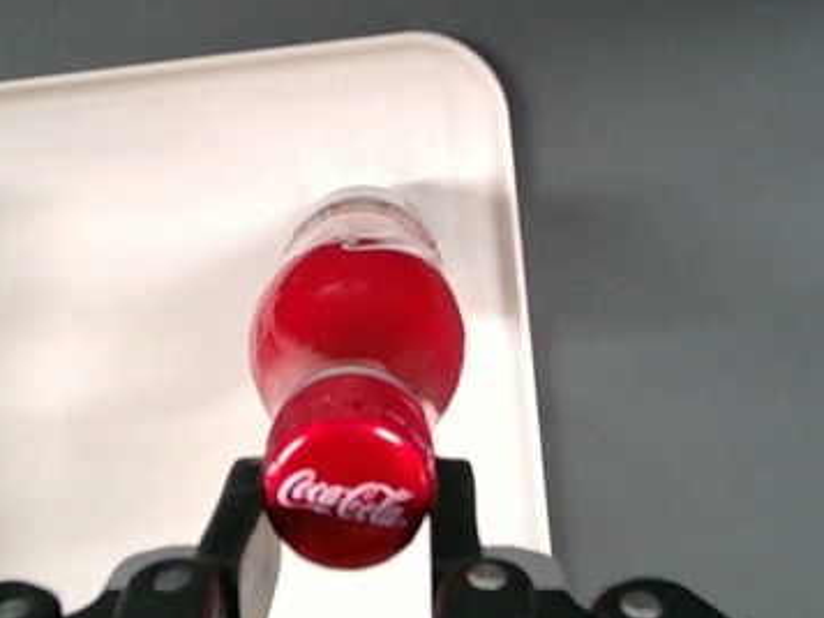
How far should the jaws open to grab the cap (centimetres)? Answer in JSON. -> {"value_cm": 2.5}
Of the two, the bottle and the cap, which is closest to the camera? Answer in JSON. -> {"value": "cap"}
